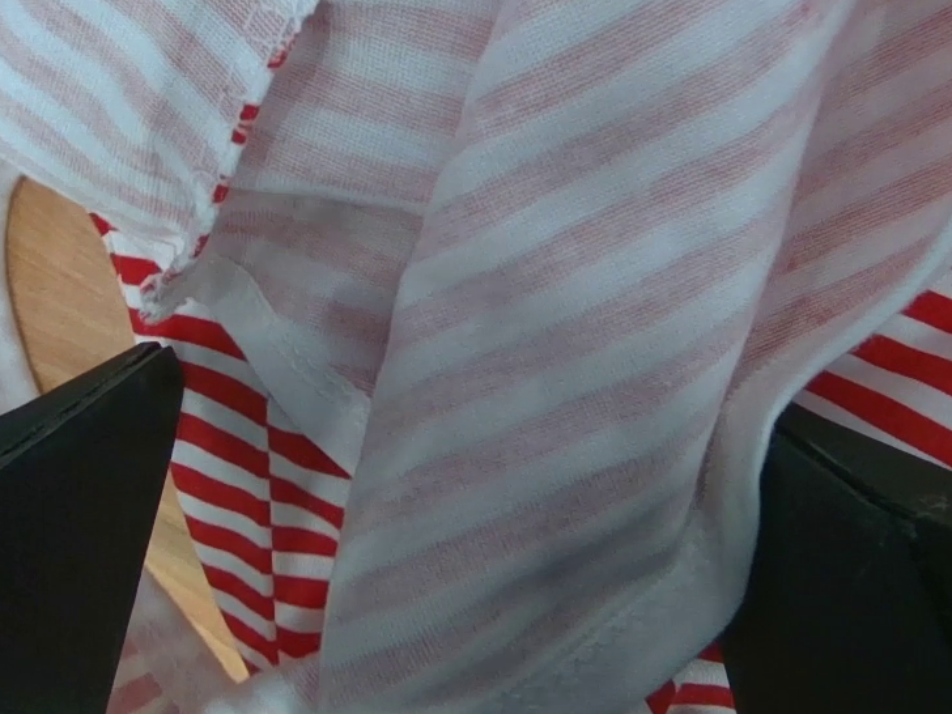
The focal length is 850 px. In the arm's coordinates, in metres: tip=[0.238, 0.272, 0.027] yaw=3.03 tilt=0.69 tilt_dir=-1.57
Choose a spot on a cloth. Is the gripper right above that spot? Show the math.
Cloth: at (593, 128)
Going straight down, the gripper lands at: (418, 375)
Gap right in the picture ≈ 0.025 m
Gap up in the picture ≈ 0.044 m
Picture right, in the arm's axes = (cos(yaw), sin(yaw)) = (cos(3.03), sin(3.03)) = (-0.994, 0.111)
Picture up, in the arm's axes = (-sin(yaw), cos(yaw)) = (-0.111, -0.994)
Move = gap right × picture right + gap up × picture up = 0.025 × (-0.994, 0.111) + 0.044 × (-0.111, -0.994) = (-0.030, -0.041) m
New position = tip + move = (0.238, 0.272) + (-0.030, -0.041) = (0.208, 0.231) m
Distance to move = √((-0.030)² + (-0.041)²) = 0.051 m
Lined up (within 0.02 m)? 0.051 ≥ 0.02, so no
